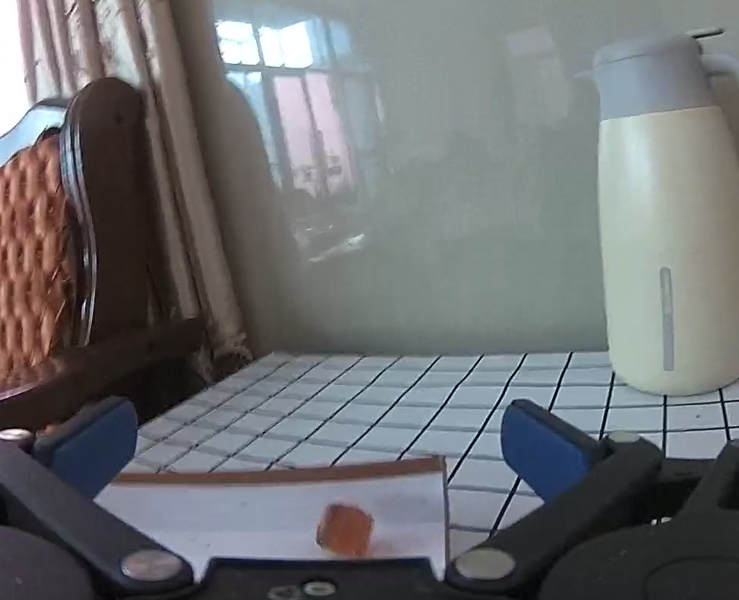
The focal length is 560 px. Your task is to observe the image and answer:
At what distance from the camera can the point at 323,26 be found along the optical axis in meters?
0.613

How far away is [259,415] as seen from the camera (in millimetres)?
535

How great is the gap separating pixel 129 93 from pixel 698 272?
2.269 ft

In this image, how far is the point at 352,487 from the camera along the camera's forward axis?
0.314 m

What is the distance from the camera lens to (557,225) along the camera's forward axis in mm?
550

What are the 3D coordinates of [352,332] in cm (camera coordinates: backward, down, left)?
(-70.1, 4.0, 2.0)

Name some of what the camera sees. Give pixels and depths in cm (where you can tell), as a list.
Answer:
- cream thermos jug (677, 225): 36.9 cm
- small brown fruit (346, 529)

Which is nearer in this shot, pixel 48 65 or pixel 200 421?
pixel 200 421

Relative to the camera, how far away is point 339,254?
683 millimetres

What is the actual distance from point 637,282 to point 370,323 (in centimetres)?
35.3

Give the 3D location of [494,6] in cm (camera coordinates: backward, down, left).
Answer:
(-51.7, -29.7, -13.4)

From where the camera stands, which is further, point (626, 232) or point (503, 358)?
point (503, 358)

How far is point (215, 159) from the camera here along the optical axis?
738mm

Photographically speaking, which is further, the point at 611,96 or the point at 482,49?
the point at 482,49

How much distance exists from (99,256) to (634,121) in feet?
1.951

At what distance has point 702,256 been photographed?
0.366 m

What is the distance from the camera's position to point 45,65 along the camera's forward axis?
74.0 cm

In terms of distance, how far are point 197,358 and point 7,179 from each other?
40.3 cm
